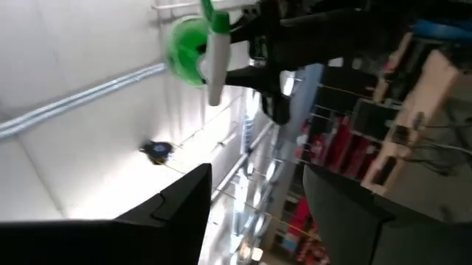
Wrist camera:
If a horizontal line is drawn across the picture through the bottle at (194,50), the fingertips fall below it.
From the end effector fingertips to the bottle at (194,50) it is 0.210 metres.
